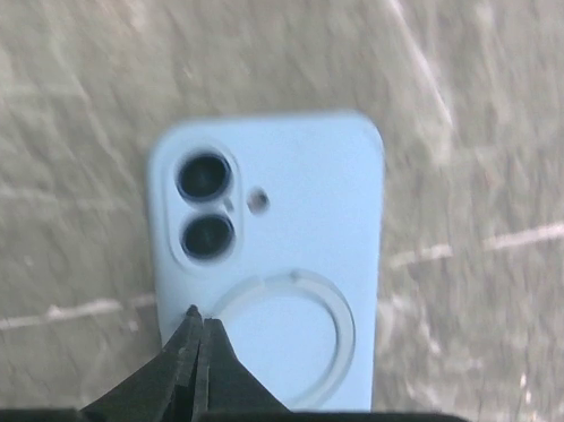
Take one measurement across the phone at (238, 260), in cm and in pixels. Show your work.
Actual size ≈ 7.8 cm
Edges: (153, 260), (378, 260)
Size in the image = 378 - 153 = 225 px
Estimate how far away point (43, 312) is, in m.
0.154
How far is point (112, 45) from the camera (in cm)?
13.6
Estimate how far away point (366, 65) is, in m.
0.157
